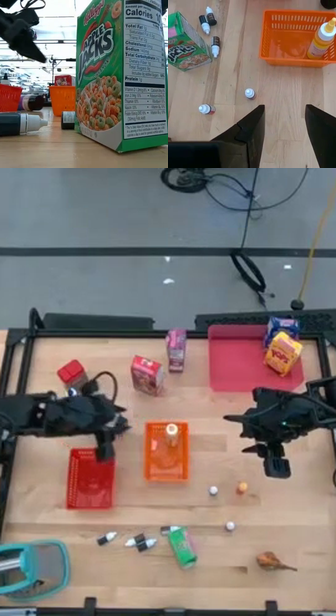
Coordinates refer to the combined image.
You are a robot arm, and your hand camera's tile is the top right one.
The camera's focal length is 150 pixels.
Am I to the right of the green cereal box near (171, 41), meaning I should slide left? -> yep
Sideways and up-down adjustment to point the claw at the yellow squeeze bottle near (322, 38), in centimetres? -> right 7.9 centimetres, up 4.0 centimetres
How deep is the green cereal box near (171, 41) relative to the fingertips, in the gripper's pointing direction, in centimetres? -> around 16.0 centimetres
